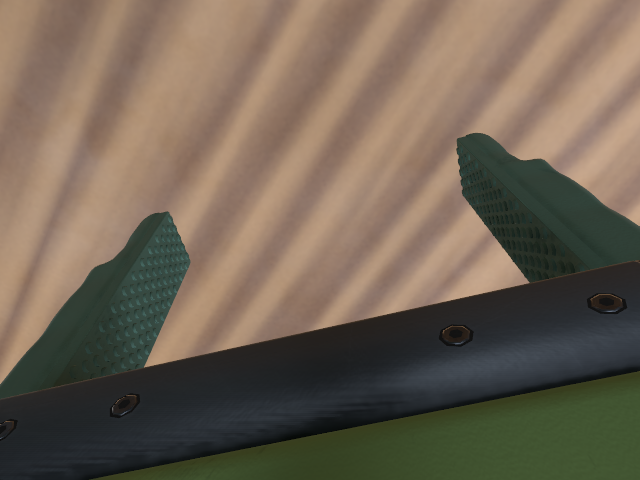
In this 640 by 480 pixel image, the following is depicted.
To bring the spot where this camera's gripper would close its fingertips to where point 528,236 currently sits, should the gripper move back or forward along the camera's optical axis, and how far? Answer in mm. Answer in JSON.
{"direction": "back", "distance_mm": 66}

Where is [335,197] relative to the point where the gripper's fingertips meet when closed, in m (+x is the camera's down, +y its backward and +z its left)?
(-0.012, -0.111, -0.011)

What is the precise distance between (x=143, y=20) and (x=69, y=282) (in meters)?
0.177

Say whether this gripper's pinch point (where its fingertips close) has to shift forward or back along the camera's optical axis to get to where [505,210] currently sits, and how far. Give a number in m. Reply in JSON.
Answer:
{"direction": "back", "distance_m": 0.052}

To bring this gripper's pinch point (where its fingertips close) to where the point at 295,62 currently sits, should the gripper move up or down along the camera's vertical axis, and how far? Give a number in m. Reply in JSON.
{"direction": "up", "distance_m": 0.082}

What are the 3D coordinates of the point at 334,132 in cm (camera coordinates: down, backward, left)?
(-6.2, -27.8, -0.8)

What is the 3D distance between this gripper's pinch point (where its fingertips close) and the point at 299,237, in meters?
0.125

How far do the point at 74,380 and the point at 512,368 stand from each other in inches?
3.74

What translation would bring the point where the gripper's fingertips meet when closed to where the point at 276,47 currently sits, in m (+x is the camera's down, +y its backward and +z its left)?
(-0.089, -0.071, 0.022)

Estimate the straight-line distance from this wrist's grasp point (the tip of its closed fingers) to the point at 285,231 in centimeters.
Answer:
12.3

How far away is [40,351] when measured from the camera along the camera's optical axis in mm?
114

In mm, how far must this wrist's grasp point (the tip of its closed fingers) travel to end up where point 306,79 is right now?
109

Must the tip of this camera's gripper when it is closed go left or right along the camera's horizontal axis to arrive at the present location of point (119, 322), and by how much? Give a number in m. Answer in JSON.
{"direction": "left", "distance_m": 0.054}

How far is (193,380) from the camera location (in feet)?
0.242

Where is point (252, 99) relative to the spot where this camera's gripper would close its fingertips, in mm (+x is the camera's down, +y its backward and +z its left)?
(-65, -83, 36)

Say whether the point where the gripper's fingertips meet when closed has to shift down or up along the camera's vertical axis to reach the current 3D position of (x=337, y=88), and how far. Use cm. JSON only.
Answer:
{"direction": "up", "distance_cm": 7.0}

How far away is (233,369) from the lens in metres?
0.074

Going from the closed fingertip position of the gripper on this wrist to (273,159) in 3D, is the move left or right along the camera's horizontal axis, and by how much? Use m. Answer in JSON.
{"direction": "left", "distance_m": 0.026}

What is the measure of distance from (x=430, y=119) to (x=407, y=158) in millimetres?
26

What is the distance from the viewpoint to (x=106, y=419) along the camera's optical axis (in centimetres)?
7.1
